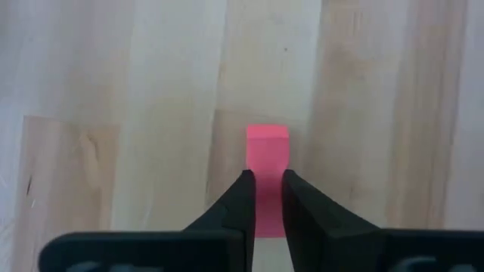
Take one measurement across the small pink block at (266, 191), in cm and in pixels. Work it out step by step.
True span ~ 5.1 cm
Endpoints: (266, 237), (268, 125)
Span in pixels = sqrt((268 - 266)**2 + (237 - 125)**2) = 112 px
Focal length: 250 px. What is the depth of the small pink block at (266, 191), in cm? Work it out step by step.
Distance from the camera = focal length * true span / span in pixels = 250 * 5.1 / 112 = 11.4 cm
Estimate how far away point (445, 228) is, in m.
0.134
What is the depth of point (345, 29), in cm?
12.5
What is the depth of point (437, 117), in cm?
13.1
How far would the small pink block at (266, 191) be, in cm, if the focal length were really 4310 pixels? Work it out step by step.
Distance from the camera = focal length * true span / span in pixels = 4310 * 5.1 / 112 = 196.3 cm
